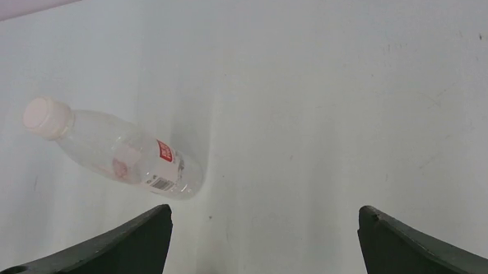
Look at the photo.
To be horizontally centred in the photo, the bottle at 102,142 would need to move right.
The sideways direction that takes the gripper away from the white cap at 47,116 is right.
